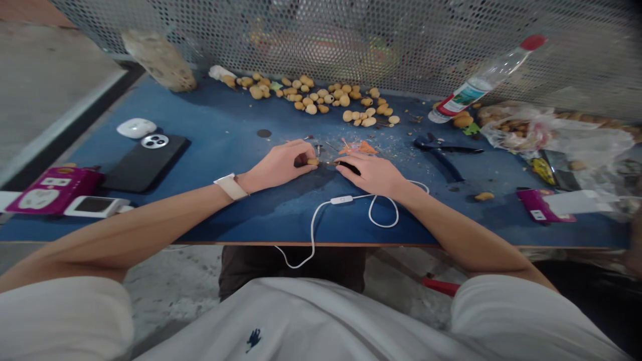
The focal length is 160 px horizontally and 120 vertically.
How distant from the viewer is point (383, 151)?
0.390 meters

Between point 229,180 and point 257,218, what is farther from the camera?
point 257,218

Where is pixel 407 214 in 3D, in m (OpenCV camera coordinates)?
(0.179, 0.085, 0.314)

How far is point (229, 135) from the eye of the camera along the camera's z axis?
14.01 inches

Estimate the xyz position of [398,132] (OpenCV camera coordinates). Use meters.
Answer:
(0.218, -0.181, 0.425)

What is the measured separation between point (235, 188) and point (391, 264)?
4.164 ft

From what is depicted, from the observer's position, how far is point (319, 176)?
13.11 inches

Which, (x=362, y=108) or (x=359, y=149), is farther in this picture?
(x=362, y=108)

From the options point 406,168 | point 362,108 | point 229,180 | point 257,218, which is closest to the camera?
point 229,180

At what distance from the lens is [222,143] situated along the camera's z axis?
13.54 inches

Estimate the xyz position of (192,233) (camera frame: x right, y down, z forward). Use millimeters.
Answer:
(-211, 113, 261)

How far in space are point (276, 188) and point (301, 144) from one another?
12.2 cm

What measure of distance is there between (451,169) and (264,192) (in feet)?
1.486

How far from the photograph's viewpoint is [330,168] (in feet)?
1.133

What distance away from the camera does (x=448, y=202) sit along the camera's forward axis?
0.345 m

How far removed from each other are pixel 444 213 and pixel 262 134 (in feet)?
1.385

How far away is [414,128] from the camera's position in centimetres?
44.2

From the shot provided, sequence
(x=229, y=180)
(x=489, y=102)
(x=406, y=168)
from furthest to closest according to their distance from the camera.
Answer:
(x=489, y=102) > (x=406, y=168) > (x=229, y=180)

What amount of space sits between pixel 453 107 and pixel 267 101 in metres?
0.495

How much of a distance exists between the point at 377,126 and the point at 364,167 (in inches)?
9.28

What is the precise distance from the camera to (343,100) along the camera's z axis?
0.430 meters

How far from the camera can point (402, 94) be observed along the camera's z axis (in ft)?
1.643

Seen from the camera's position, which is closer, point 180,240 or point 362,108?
point 180,240
